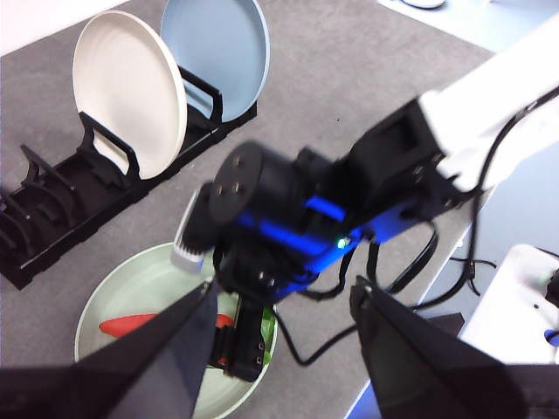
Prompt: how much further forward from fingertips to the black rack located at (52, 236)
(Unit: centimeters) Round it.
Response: 32 centimeters

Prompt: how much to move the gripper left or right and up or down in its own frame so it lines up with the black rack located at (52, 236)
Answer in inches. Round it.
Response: left 11 inches and down 5 inches

